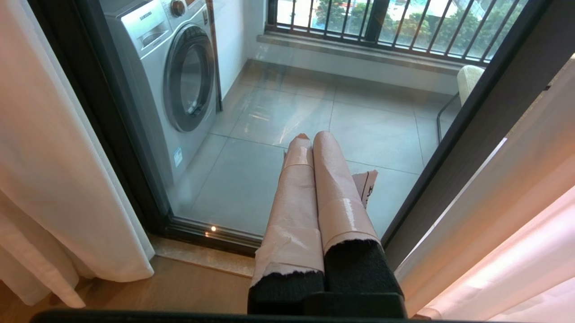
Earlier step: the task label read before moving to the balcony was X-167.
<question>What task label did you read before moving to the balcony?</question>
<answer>The task label I read was X-167.</answer>
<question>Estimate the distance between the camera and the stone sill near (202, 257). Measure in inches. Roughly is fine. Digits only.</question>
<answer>49</answer>
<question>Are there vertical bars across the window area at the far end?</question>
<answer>Yes, a row of dark vertical bars runs across the far end.</answer>
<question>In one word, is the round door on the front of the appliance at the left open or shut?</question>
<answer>Shut</answer>
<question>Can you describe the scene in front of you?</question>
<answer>I'm facing a tiled balcony, seen past a dark frame with pale curtains on both sides. A front-loading washing machine stands on the left, and a railing with greenery beyond it is at the back. My two gripper fingers, wrapped in pale tape, reach in from the bottom of the view.</answer>
